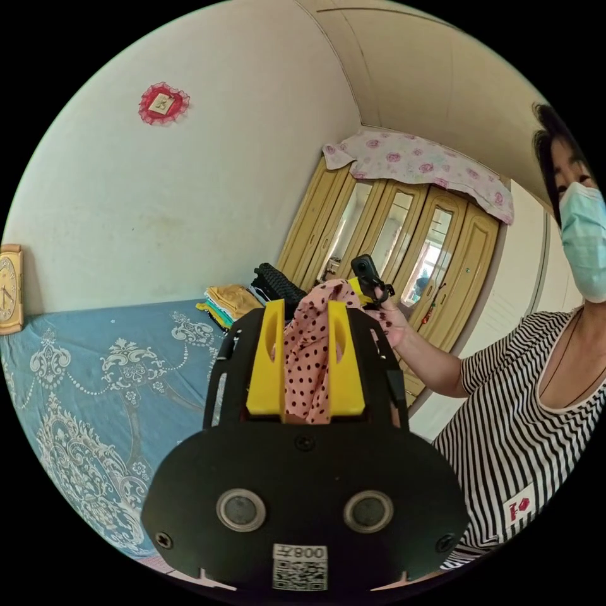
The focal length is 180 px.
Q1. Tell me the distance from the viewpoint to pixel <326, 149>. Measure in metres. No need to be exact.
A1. 1.5

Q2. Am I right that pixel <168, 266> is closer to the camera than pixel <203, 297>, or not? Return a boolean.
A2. true

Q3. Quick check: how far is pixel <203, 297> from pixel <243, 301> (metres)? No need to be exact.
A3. 0.5

